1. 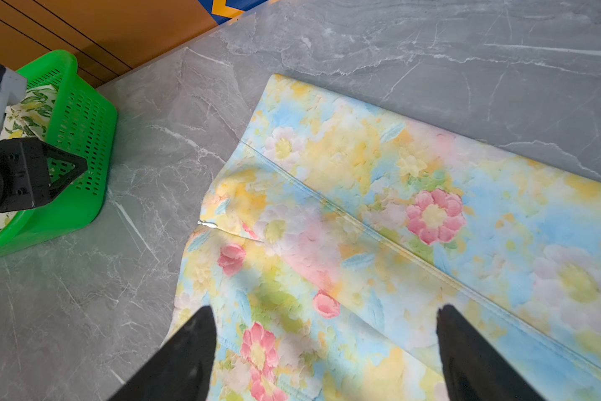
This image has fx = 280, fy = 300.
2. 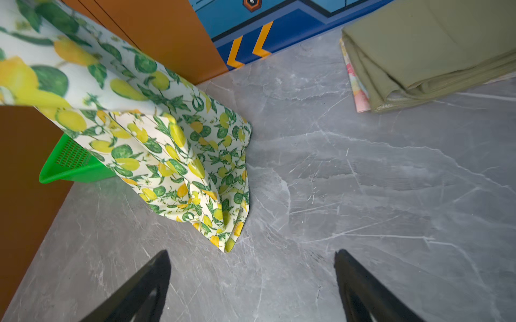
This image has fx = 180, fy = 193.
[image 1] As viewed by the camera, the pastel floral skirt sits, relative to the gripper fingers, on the right.
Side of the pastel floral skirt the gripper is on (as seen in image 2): right
